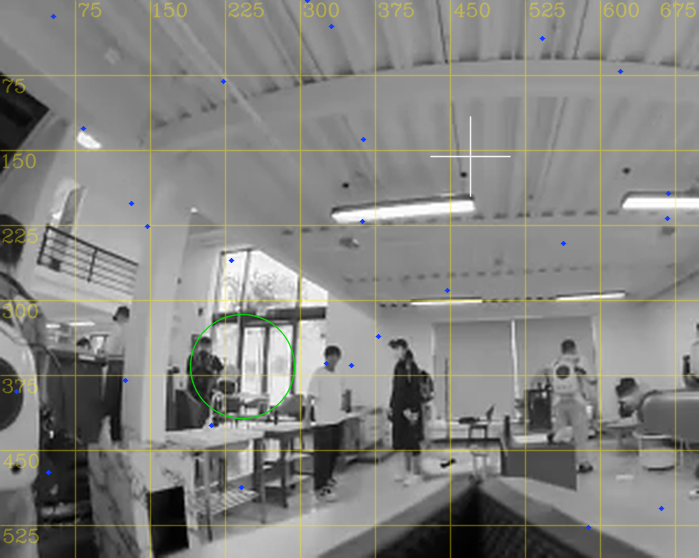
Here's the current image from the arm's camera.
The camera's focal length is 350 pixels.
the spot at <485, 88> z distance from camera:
167 cm.
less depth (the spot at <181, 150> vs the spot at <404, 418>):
The spot at <181, 150>.
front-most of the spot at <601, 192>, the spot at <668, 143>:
The spot at <668, 143>.
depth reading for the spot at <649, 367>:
392 cm.
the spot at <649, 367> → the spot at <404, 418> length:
398 cm.
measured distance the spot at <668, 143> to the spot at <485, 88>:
161 cm.
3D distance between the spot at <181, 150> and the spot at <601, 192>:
342 cm.
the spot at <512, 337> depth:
454 cm.
